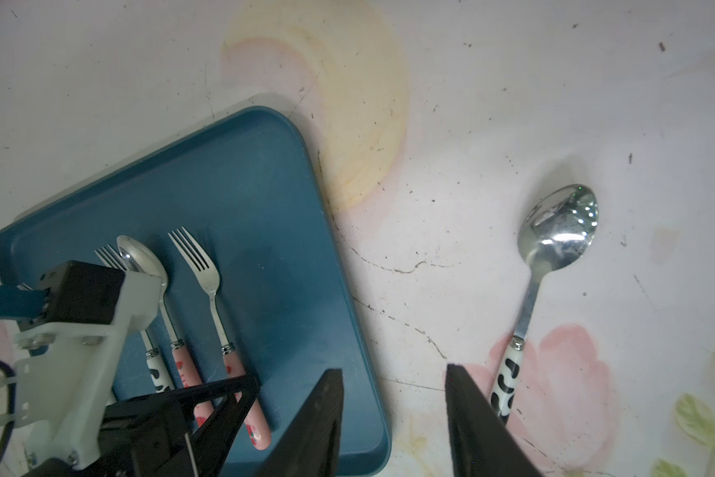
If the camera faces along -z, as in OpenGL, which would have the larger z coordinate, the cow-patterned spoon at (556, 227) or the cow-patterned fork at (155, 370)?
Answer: the cow-patterned spoon
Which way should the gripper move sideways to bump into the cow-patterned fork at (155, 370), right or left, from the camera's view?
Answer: left
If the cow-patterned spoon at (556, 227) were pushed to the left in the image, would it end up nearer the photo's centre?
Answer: yes
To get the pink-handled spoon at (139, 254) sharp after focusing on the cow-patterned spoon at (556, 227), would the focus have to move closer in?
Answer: no
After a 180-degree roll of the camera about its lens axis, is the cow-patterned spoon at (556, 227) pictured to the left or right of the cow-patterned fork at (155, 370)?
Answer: left
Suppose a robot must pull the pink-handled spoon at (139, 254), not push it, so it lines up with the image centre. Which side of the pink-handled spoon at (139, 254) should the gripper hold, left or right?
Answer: right
